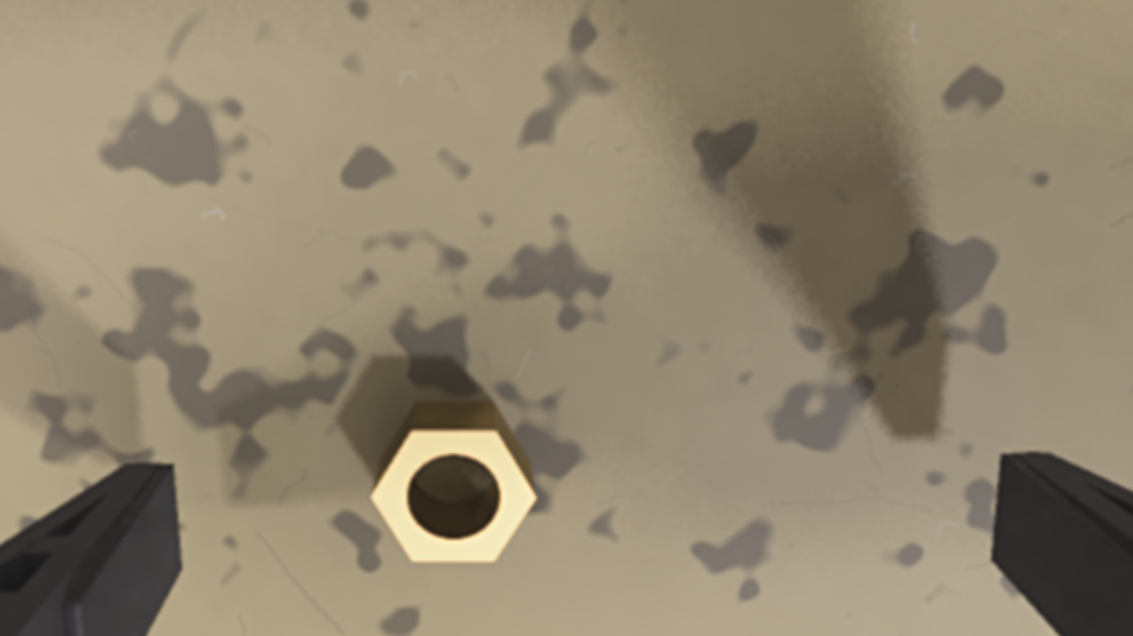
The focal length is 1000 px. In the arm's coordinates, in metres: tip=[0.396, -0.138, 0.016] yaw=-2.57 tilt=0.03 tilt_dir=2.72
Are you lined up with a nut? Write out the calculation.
Nut: pixel (441, 519)
Spot straight below the gripper: (574, 460)
Gap right in the picture ≈ -0.016 m
Gap up in the picture ≈ -0.005 m
Picture right, in the arm's axes = (cos(yaw), sin(yaw)) = (cos(-2.57), sin(-2.57)) = (-0.841, -0.541)
Picture up, in the arm's axes = (-sin(yaw), cos(yaw)) = (0.541, -0.841)
Move = gap right × picture right + gap up × picture up = -0.016 × (-0.841, -0.541) + (-0.005) × (0.541, -0.841) = (0.011, 0.013) m
Goal = tip + move = (0.396, -0.138) + (0.011, 0.013) = (0.407, -0.125) m
Distance to move = √(0.011² + 0.013²) = 0.017 m
Lined up (within 0.02 m)? 0.017 < 0.02, so yes
